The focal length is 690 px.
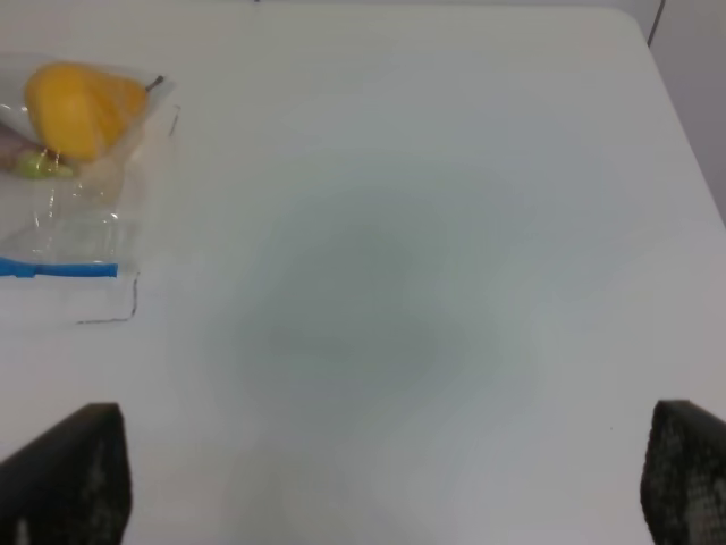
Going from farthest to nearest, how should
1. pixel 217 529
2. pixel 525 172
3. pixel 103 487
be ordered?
pixel 525 172 > pixel 217 529 > pixel 103 487

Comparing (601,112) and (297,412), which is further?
(601,112)

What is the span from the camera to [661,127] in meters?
0.590

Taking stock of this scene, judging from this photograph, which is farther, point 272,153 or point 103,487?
point 272,153

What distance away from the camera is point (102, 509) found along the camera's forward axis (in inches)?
4.65

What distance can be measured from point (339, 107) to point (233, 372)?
0.888 feet

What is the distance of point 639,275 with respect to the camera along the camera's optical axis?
1.594 ft

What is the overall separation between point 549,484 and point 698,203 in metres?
0.270

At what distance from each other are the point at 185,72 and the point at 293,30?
0.382ft

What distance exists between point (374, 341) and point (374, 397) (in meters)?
0.041

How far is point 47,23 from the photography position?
0.662 metres

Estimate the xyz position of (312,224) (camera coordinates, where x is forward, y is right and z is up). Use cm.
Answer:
(50.9, -3.9, 3.6)

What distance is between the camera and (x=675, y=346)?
448mm

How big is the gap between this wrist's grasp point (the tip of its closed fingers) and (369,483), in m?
0.282

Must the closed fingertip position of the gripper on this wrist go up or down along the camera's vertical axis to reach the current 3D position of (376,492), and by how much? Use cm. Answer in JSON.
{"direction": "down", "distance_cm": 9.1}

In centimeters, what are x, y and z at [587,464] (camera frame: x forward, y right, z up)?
(39.7, 12.6, -10.9)

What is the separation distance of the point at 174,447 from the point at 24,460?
12.41 inches

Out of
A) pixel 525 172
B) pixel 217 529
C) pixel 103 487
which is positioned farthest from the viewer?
pixel 525 172

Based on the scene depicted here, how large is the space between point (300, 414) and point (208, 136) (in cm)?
26.5

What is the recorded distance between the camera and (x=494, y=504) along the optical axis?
1.253 feet

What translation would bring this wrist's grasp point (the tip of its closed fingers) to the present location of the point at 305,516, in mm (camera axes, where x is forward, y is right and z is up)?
(256, -35, -101)

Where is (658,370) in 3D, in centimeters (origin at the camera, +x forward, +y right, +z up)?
(43.7, 18.4, -6.1)

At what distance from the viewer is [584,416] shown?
41.6 cm

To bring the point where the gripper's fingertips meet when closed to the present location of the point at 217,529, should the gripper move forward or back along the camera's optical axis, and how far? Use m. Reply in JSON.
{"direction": "forward", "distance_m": 0.250}

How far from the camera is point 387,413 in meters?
0.414

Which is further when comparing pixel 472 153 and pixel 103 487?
pixel 472 153

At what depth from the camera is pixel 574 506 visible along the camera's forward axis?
0.382 m
